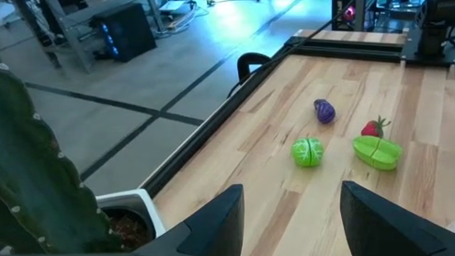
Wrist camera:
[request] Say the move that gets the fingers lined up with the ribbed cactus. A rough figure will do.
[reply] left: 16 centimeters / down: 4 centimeters
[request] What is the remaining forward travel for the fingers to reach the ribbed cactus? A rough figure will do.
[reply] roughly 7 centimeters
